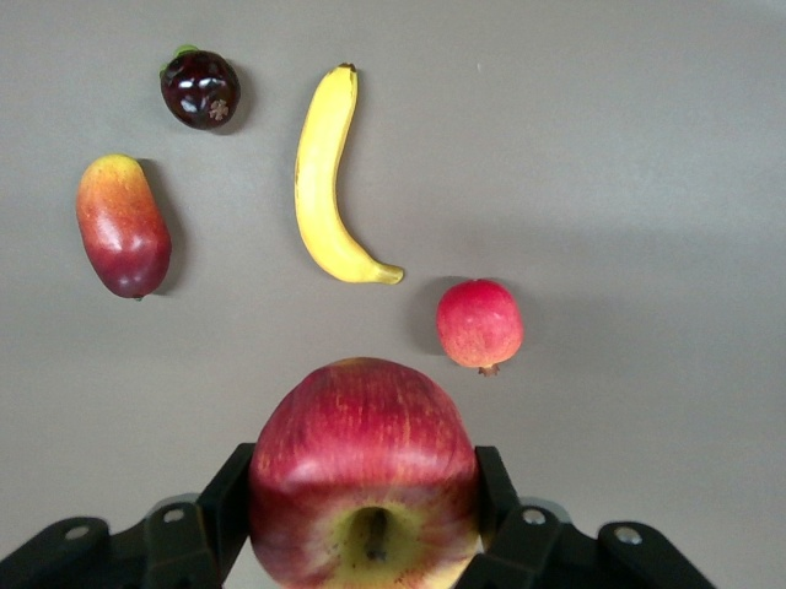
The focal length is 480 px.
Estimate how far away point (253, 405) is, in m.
0.479
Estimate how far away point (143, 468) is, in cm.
49.2
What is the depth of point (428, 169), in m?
0.433
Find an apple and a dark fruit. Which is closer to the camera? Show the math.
Apple: pixel (364, 466), depth: about 12.0 cm
Dark fruit: pixel (200, 85), depth: about 37.0 cm
Compare the depths: 12.0 < 37.0
Closer to the camera: apple
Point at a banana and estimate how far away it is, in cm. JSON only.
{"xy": [332, 246], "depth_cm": 41.2}
